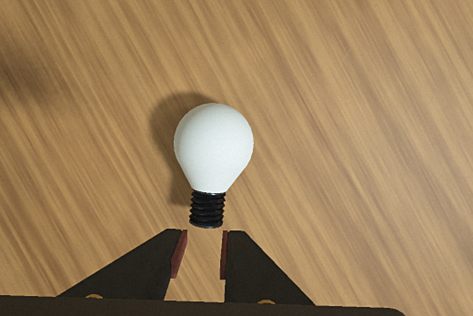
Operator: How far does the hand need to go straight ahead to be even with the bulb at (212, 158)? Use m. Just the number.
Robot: 0.125
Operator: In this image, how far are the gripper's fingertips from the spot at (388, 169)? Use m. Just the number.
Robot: 0.227
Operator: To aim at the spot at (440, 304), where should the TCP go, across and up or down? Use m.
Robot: right by 0.176 and down by 0.113
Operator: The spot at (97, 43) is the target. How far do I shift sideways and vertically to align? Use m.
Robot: left by 0.097 and up by 0.095
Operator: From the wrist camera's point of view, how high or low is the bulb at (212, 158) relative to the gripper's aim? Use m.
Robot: up by 0.012
